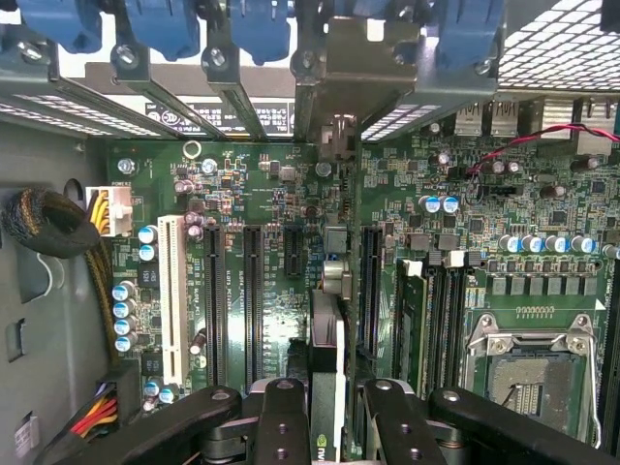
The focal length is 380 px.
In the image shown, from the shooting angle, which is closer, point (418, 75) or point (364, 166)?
point (418, 75)

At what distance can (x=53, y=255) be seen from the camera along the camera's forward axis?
140 millimetres

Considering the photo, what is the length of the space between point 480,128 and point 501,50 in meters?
0.103

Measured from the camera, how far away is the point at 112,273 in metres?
0.198

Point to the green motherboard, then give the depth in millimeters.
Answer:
[270, 193], 198 millimeters

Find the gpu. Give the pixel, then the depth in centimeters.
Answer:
[327,362], 12.7 centimeters

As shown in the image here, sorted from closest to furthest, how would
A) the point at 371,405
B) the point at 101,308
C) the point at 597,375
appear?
the point at 371,405 < the point at 101,308 < the point at 597,375

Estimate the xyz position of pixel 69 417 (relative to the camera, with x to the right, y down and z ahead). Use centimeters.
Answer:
(-11.0, 8.3, 17.3)

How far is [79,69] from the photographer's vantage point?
0.287 ft

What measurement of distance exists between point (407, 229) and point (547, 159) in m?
0.084

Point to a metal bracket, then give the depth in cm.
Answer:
[355,63], 8.7 cm

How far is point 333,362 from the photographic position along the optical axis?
4.98 inches

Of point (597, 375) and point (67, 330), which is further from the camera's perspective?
point (597, 375)

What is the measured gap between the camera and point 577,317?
0.697ft

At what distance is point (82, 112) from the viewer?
123 millimetres

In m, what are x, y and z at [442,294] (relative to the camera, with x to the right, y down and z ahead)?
(0.072, 0.031, 0.205)

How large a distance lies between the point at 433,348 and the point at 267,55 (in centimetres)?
18.1

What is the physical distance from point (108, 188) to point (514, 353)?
22.7 cm

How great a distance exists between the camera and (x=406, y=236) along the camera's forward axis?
203mm

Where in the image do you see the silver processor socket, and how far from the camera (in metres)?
[527, 368], 0.214 metres

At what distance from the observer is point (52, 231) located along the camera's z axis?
0.139 m
